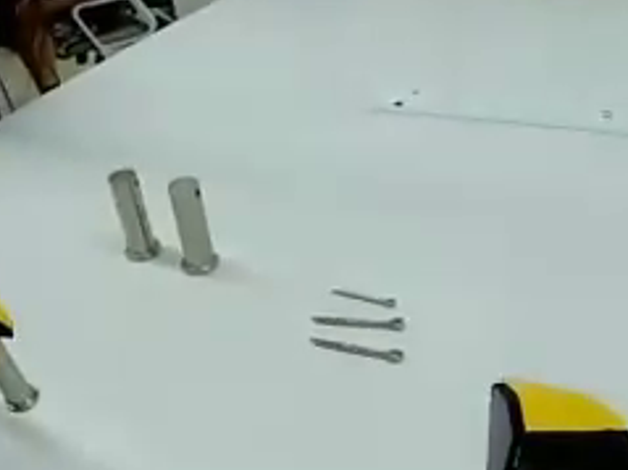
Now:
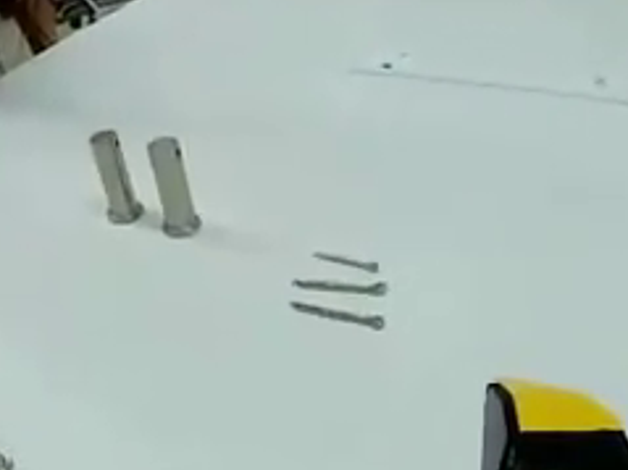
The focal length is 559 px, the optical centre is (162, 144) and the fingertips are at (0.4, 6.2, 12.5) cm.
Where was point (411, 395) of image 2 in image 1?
[428, 425]
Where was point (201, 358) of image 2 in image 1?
[220, 393]
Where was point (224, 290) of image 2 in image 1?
[242, 326]
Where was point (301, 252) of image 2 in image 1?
[319, 289]
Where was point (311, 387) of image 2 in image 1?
[330, 420]
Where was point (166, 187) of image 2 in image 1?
[185, 226]
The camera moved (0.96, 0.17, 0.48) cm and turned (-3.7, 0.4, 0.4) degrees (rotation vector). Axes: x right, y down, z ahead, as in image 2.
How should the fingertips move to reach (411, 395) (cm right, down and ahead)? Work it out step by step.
In image 1: (428, 425)
Lens distortion: too large to triangulate
Depth by eye ~ 22.0 cm
Right of the camera ~ 11.4 cm
Down from the camera ~ 11.5 cm
From the fingertips = (right, down, depth) - fingertips = (11.4, 11.5, 22.0) - (0.4, 6.2, 12.5) = (11.0, 5.3, 9.5) cm
Is that point where the fingertips would close? no
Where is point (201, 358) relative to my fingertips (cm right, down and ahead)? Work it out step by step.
In image 1: (220, 393)
Lens distortion: too large to triangulate
Depth by eye ~ 27.0 cm
Right of the camera ~ 2.0 cm
Down from the camera ~ 10.9 cm
From the fingertips = (right, down, depth) - fingertips = (2.0, 10.9, 27.0) - (0.4, 6.2, 12.5) = (1.6, 4.7, 14.5) cm
Is that point where the fingertips would close? no
